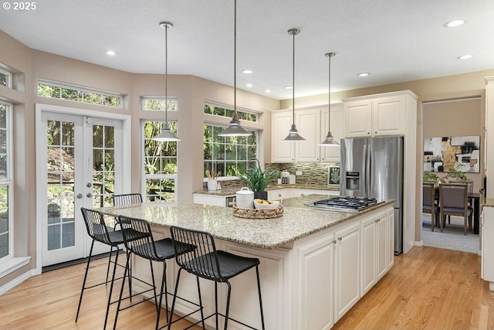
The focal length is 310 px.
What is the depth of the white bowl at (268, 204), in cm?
250.0
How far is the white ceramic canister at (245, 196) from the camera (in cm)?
254.5
